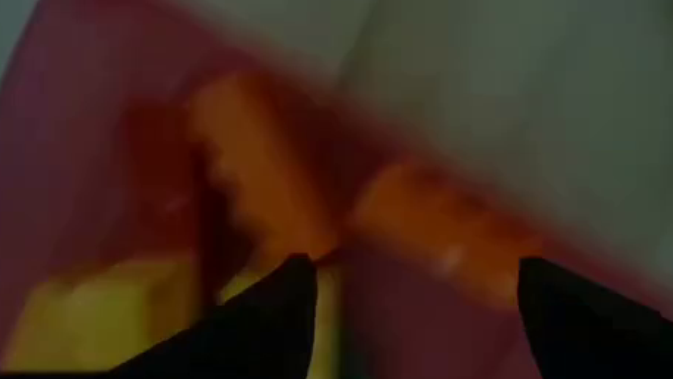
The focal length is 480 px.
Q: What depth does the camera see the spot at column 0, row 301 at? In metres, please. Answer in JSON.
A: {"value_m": 0.207}
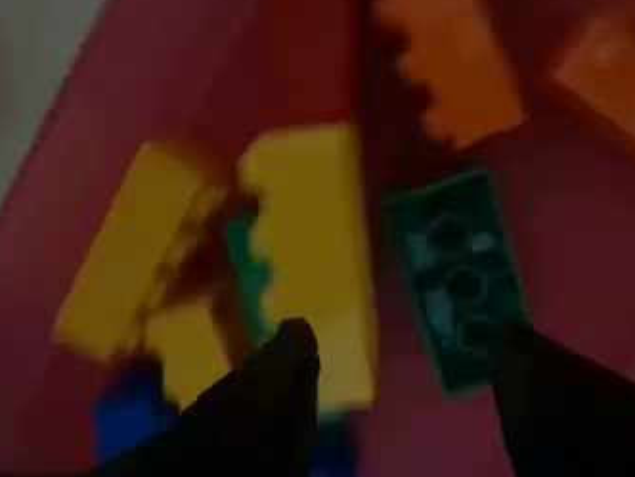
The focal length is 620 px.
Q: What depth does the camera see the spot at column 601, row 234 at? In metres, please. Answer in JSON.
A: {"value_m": 0.191}
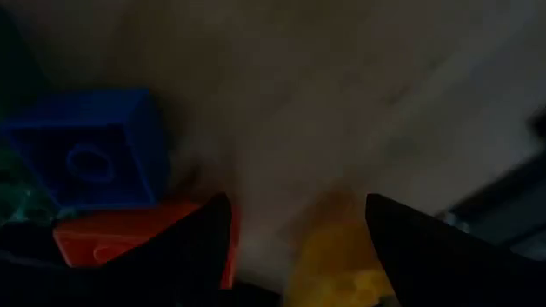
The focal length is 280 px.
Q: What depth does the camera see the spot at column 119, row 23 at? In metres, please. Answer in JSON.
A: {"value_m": 0.079}
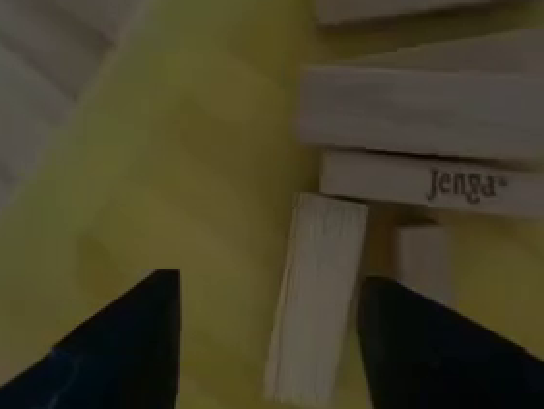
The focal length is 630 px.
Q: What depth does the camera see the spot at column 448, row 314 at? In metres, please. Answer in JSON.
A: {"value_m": 0.090}
